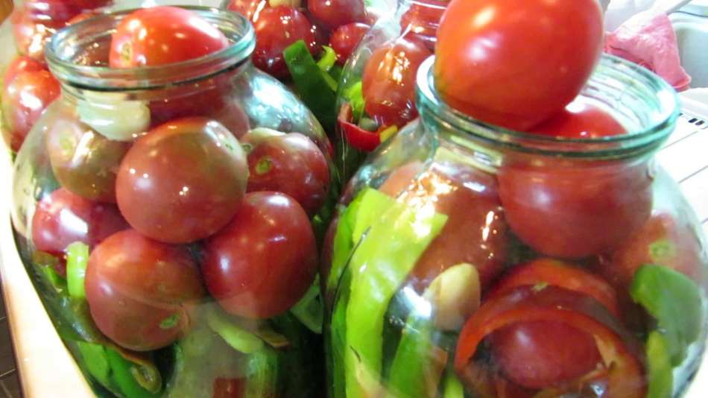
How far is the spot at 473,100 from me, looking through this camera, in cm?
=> Looks like 34.4 centimeters.
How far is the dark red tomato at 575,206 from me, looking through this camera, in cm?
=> Looks like 33.5 centimeters.
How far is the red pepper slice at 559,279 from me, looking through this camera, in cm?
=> Looks like 33.8 centimeters.
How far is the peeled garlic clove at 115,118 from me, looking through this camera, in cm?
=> Looks like 39.7 centimeters.
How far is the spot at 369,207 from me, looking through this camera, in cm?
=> Looks like 38.7 centimeters.
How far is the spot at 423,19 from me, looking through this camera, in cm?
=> Looks like 48.2 centimeters.
